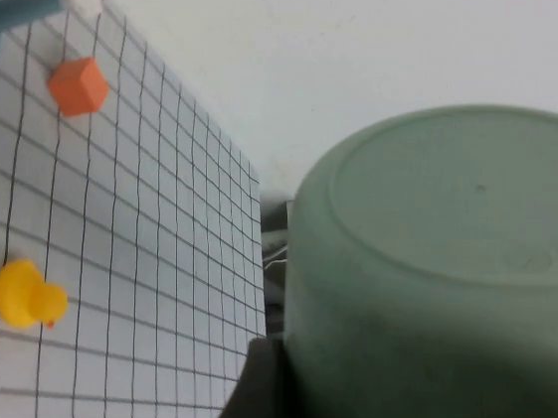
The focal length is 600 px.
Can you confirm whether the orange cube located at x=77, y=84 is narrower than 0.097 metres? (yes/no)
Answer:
yes
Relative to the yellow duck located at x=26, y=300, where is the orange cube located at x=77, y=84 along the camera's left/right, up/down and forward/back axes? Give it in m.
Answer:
0.014 metres right, 0.146 metres up, 0.061 metres forward
